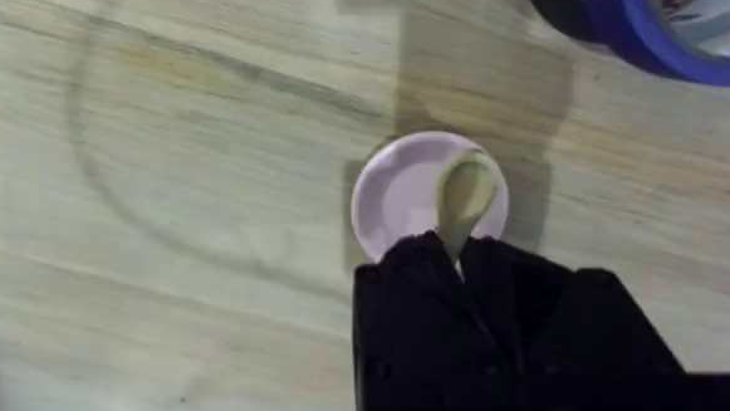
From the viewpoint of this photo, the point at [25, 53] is 21.2 centimeters away.
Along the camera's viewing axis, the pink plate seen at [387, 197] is 23.4 centimeters out.
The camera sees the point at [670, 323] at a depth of 27.4 centimeters.
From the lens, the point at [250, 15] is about 21.1 centimeters away.
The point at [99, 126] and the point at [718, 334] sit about 36.5 centimeters from each other.
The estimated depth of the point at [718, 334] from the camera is 27.8 centimeters.
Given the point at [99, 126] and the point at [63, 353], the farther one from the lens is the point at [63, 353].
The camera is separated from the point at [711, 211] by 25.1 centimeters.
